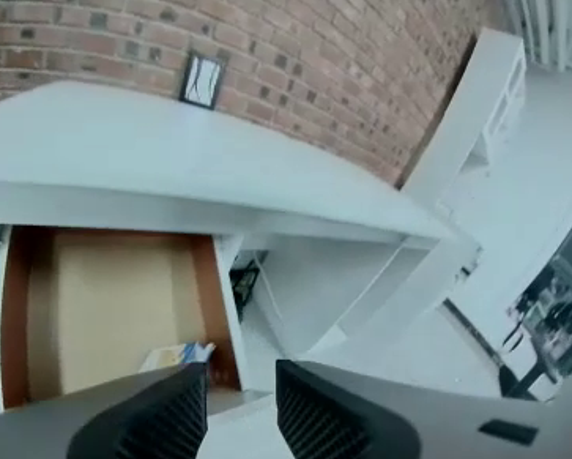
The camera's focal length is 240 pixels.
lens-to-drawer @ x=109, y=303 distance ... 290 millimetres.
the spot at pixel x=382, y=294 distance from lens ... 1027 millimetres.
camera-to-spot at pixel x=240, y=183 distance ... 241 millimetres.
depth at the spot at pixel x=189, y=308 ... 366 millimetres.
the spot at pixel x=282, y=246 depth (from camera) ... 1036 millimetres.
